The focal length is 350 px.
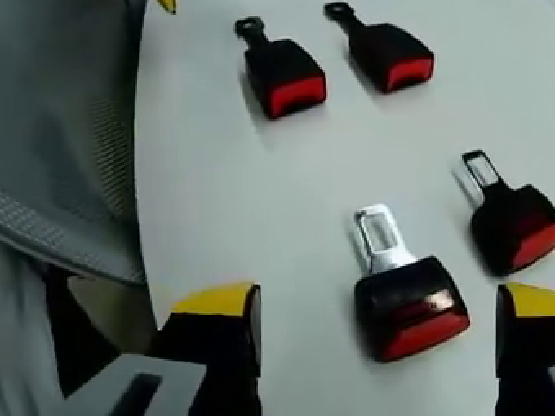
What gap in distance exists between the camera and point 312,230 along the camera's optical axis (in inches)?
8.43

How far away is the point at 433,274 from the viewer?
163 mm

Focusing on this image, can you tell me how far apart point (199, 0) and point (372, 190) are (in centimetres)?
35.4

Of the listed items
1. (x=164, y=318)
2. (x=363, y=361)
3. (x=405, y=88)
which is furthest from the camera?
(x=405, y=88)

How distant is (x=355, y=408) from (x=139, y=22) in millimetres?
498

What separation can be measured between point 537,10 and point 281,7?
394 millimetres

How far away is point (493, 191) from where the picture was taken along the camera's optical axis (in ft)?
0.625

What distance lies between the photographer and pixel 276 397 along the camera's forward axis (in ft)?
0.545

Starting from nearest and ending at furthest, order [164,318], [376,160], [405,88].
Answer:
[164,318] → [376,160] → [405,88]

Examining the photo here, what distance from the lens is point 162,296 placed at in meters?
0.201

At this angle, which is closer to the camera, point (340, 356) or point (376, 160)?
point (340, 356)

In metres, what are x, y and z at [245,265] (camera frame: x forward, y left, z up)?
(0.207, 0.020, -0.034)

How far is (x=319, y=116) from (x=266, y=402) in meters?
0.206

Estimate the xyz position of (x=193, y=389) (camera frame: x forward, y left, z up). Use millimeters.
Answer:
(66, 20, -39)

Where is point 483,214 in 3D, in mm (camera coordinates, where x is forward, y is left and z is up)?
(180, -121, -8)

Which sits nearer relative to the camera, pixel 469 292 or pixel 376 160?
pixel 469 292

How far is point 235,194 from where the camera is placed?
23.4cm

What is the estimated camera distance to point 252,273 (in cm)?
20.4

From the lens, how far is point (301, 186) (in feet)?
0.760

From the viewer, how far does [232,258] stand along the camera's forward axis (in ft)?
0.690

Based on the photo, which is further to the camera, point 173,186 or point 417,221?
point 173,186

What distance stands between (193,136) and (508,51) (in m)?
0.343

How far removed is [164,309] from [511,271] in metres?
0.209
